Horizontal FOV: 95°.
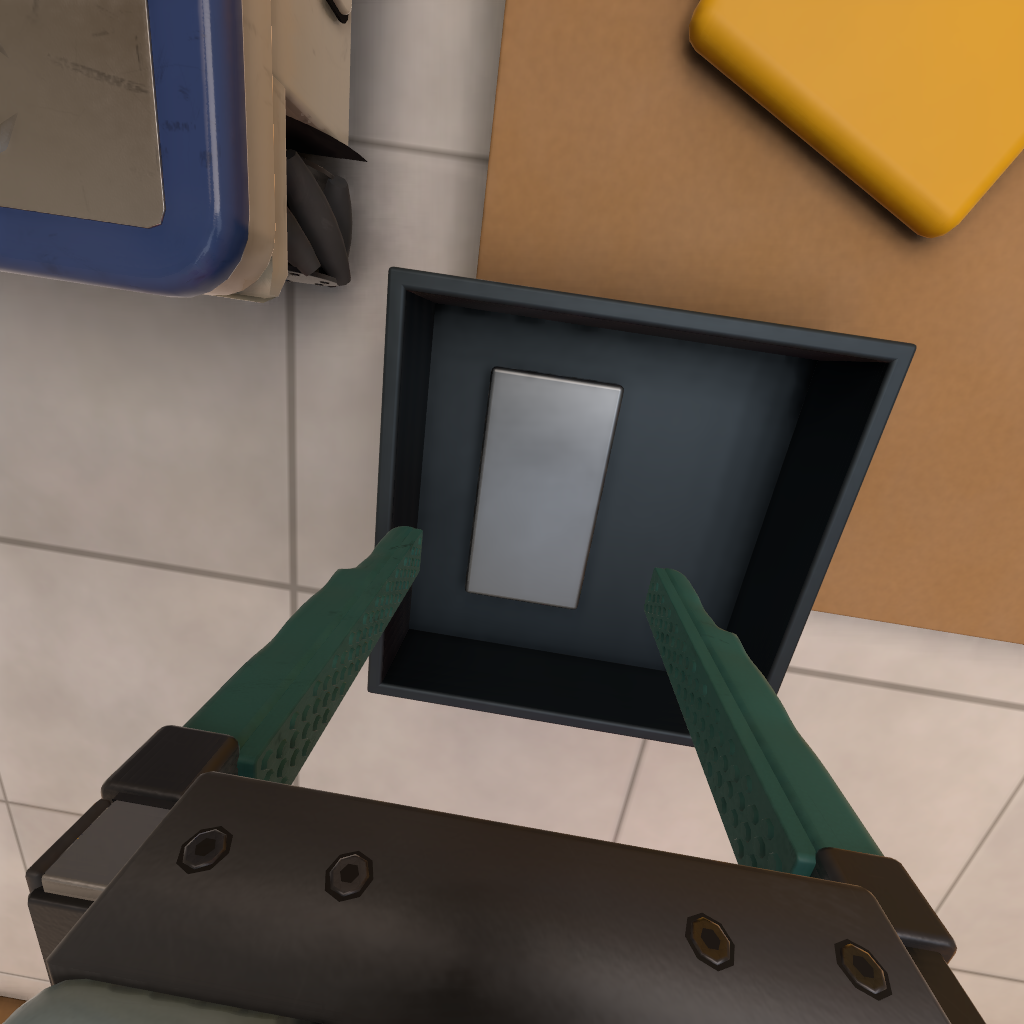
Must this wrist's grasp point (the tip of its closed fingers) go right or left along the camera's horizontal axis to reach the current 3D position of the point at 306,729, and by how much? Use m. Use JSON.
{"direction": "left", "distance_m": 0.046}

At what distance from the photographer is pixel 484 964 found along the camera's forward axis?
0.043 meters

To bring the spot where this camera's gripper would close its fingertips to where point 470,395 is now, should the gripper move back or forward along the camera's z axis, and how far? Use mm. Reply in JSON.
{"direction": "forward", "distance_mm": 87}

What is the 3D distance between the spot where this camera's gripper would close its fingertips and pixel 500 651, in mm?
144

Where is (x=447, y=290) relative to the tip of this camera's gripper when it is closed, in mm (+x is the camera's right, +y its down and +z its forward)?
(-34, -109, 21)

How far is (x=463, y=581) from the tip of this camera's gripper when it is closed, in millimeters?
131

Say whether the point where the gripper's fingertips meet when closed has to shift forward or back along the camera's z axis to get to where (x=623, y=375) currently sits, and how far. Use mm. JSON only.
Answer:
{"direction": "forward", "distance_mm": 78}

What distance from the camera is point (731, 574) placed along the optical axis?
10.87 inches

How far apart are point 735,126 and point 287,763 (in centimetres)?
29.5

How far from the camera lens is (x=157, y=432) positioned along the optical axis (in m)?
0.337

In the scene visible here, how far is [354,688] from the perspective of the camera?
0.398 m

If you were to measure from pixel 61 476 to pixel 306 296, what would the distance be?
9.51 inches

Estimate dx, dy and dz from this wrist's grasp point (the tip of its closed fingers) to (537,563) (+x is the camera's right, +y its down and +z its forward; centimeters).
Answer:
(0.7, 0.9, 10.1)

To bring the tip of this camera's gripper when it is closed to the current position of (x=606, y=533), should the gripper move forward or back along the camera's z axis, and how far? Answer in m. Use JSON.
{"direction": "forward", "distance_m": 0.107}

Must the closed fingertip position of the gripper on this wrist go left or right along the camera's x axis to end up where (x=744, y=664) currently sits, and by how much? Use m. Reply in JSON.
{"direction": "right", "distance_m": 0.048}

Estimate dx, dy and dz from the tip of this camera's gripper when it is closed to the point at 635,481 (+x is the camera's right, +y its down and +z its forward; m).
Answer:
(0.061, -0.037, 0.096)

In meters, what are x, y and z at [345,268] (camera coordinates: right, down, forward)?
(-0.089, -0.131, 0.252)

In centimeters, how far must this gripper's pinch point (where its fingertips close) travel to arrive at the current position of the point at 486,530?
9.9

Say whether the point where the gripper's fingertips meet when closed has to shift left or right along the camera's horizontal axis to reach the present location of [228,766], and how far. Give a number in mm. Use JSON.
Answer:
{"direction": "left", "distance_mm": 49}

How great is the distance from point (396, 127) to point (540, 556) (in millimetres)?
258
